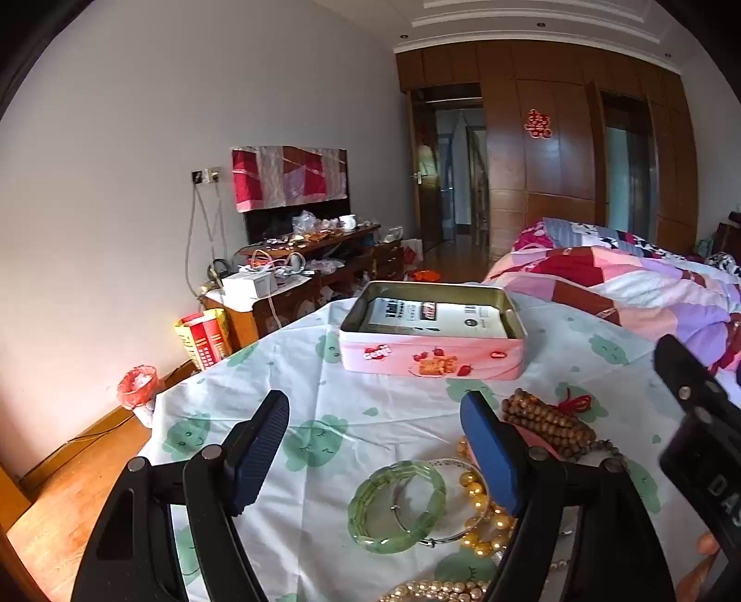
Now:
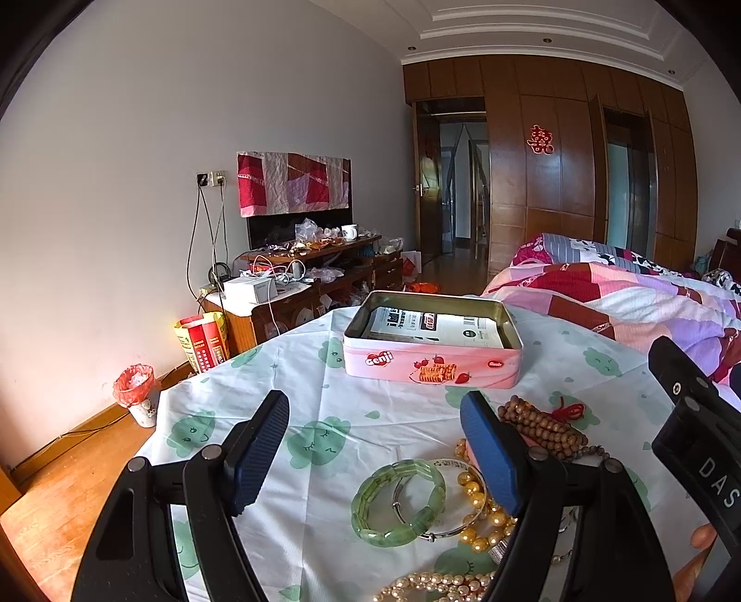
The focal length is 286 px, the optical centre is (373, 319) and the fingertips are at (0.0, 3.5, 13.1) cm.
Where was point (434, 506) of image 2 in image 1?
[434, 511]
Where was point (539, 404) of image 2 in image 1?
[545, 396]
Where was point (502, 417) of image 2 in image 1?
[506, 412]
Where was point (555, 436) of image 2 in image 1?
[561, 432]
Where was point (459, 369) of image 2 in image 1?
[460, 361]
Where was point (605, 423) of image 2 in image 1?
[614, 415]
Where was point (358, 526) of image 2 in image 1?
[354, 533]
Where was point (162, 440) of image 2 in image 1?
[158, 444]
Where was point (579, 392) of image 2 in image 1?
[586, 383]
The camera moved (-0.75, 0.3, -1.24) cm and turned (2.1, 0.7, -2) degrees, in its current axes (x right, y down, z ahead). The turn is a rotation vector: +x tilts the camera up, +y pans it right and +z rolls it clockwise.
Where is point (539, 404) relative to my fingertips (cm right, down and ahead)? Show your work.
Same point in image 1: (545, 396)
Lens distortion: too large to triangulate
Estimated depth ≈ 24.8 cm
Right of the camera ≈ 17.1 cm
Down from the camera ≈ 8.7 cm
Offset = (right, down, depth) − fingertips = (17.1, 8.7, 24.8) − (0.0, 3.5, 13.1) = (17.1, 5.2, 11.7) cm
If I closed now, would that point be between the fingertips? no
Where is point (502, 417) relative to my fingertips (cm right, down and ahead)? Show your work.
Same point in image 1: (506, 412)
Lens distortion: too large to triangulate
Estimated depth ≈ 23.0 cm
Right of the camera ≈ 11.7 cm
Down from the camera ≈ 9.0 cm
Offset = (right, down, depth) − fingertips = (11.7, 9.0, 23.0) − (0.0, 3.5, 13.1) = (11.7, 5.5, 9.9) cm
If I closed now, would that point be between the fingertips? no
